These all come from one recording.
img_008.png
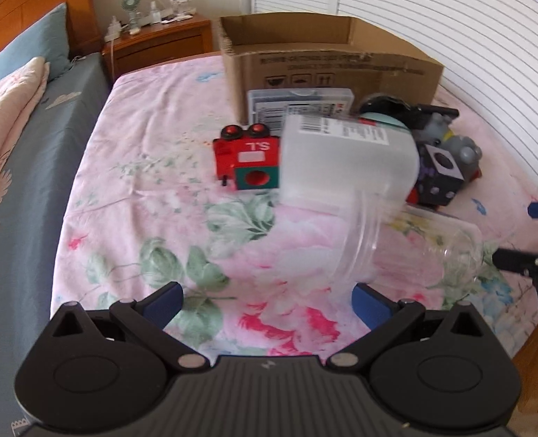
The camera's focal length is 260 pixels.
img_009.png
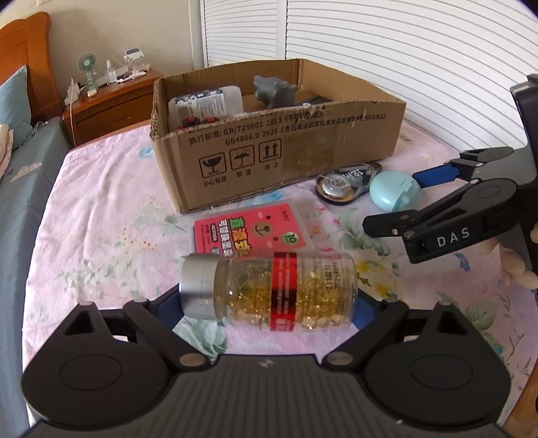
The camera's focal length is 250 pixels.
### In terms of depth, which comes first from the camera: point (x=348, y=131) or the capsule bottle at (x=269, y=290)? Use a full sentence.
From the camera's viewpoint, the closer of point (x=348, y=131) and the capsule bottle at (x=269, y=290) is the capsule bottle at (x=269, y=290).

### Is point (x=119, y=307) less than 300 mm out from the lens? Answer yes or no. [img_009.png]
yes

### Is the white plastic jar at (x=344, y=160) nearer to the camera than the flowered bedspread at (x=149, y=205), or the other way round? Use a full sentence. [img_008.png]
Between the flowered bedspread at (x=149, y=205) and the white plastic jar at (x=344, y=160), the lens is nearest to the white plastic jar.

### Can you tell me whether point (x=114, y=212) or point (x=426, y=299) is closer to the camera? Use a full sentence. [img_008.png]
Between point (x=114, y=212) and point (x=426, y=299), the lens is nearest to point (x=426, y=299).

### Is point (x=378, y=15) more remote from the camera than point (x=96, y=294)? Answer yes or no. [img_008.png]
yes

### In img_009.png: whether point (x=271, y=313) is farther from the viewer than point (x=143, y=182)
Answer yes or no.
no

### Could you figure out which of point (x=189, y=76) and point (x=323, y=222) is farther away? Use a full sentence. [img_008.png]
Between point (x=189, y=76) and point (x=323, y=222), the object deeper in the scene is point (x=189, y=76).

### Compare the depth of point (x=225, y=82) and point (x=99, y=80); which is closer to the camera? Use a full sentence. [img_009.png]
Looking at point (x=225, y=82) and point (x=99, y=80), what sits nearer the lens is point (x=225, y=82).

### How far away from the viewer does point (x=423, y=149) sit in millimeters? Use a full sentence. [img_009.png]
From the lens, point (x=423, y=149) is about 288 mm away.

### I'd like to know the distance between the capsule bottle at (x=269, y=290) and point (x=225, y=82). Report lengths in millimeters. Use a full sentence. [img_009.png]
The distance separating the capsule bottle at (x=269, y=290) and point (x=225, y=82) is roughly 363 mm.

